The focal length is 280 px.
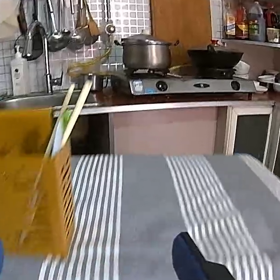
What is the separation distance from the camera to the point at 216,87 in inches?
52.54

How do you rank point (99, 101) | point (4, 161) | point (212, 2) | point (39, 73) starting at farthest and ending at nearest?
point (212, 2) → point (39, 73) → point (99, 101) → point (4, 161)

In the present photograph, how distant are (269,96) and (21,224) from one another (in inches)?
62.69

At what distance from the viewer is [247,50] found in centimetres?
190.6

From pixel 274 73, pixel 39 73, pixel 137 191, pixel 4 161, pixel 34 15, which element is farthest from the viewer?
pixel 274 73

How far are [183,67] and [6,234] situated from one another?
154.1 centimetres

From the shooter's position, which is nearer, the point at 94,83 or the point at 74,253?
the point at 74,253

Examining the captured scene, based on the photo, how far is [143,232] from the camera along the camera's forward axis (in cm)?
35.7

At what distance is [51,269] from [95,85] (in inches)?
51.49

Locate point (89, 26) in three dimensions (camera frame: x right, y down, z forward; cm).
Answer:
(-25.9, -64.0, 146.4)

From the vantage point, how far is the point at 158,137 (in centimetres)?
128.2

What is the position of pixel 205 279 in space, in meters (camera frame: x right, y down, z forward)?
(0.024, 0.046, 0.086)

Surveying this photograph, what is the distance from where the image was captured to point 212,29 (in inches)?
70.37

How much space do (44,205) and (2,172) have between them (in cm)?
5.7

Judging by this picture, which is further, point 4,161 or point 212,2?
point 212,2

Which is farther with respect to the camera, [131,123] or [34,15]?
[34,15]

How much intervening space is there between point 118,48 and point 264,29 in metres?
1.003

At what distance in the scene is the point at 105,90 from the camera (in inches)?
57.80

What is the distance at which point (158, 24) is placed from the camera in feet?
5.380

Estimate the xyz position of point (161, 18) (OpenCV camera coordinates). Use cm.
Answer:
(15.6, -75.5, 163.5)

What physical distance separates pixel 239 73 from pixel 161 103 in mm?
768

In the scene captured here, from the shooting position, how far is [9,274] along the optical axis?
0.264 meters

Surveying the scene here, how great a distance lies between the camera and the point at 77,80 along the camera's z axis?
1.536 meters
